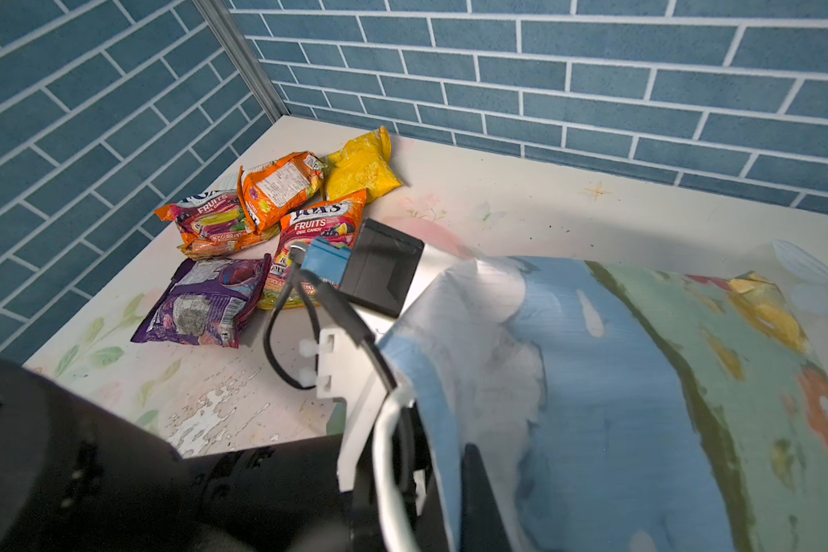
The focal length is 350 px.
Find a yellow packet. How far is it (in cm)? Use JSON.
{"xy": [359, 165], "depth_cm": 52.1}
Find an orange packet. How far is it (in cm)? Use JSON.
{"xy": [277, 186], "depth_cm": 49.9}
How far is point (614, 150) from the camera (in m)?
0.468
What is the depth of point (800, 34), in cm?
30.7
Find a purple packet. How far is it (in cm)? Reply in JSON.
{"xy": [202, 310], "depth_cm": 42.4}
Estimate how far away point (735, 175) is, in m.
0.419
